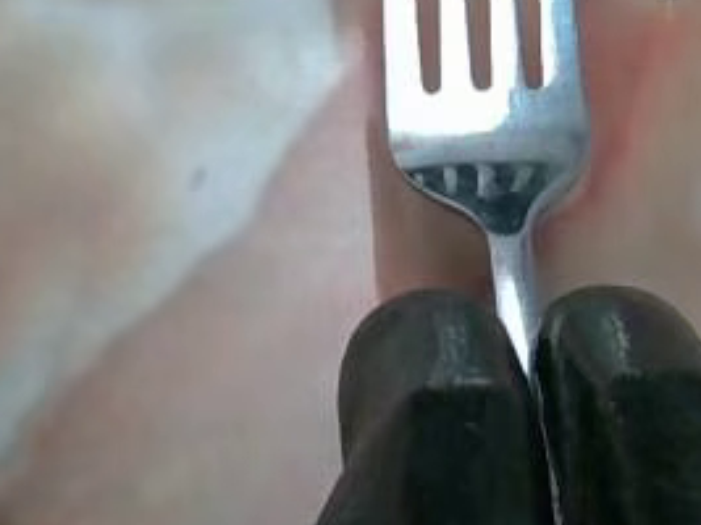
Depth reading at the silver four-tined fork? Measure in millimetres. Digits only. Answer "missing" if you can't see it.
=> 124
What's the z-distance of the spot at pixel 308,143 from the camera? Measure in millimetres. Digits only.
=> 148
